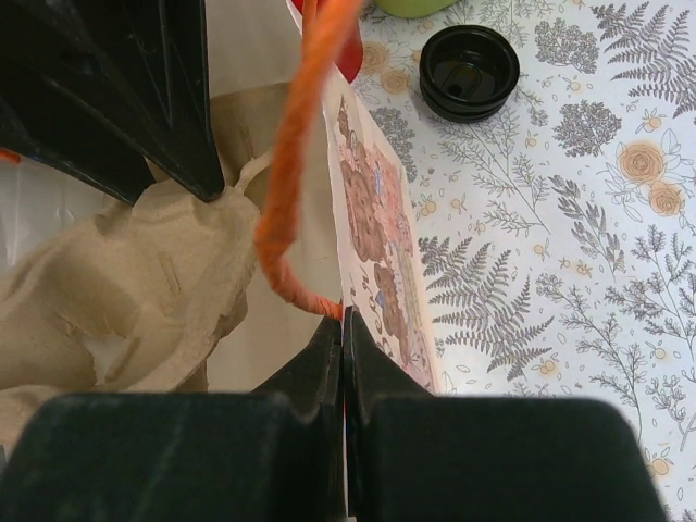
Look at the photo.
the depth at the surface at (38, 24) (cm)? 9.7 cm
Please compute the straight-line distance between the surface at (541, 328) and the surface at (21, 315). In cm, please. 37.8 cm
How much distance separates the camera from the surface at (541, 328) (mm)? 388 mm
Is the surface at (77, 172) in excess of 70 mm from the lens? yes
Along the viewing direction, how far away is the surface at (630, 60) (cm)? 41.8 cm
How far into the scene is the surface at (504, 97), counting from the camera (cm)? 37.7 cm
